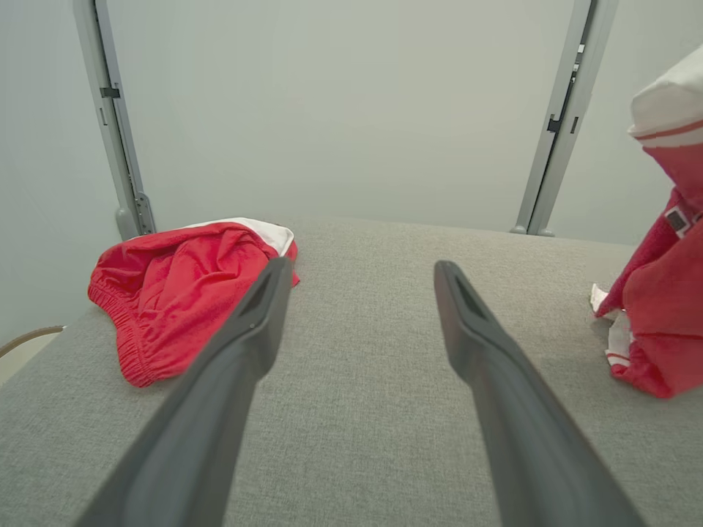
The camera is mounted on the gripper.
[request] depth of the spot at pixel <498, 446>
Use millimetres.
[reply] 65
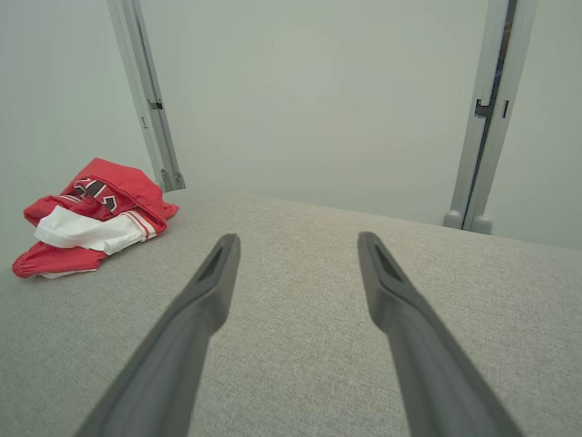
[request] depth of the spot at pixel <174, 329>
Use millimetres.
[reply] 71
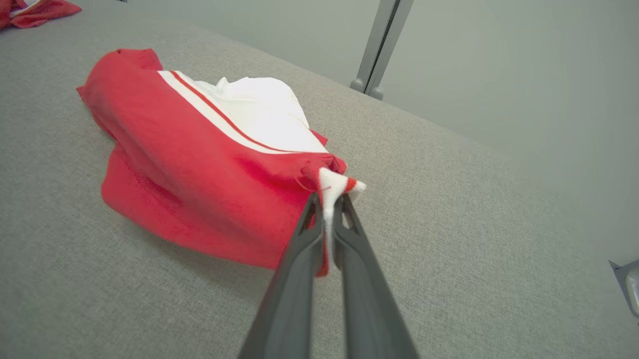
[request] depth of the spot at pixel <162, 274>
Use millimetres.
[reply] 176
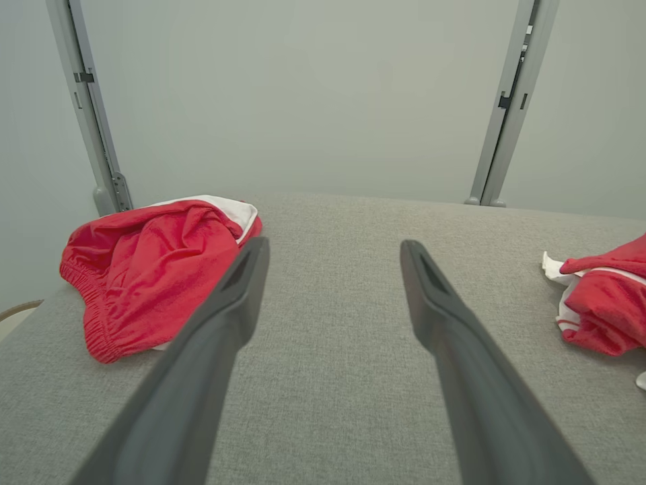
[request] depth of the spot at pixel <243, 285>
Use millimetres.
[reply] 84
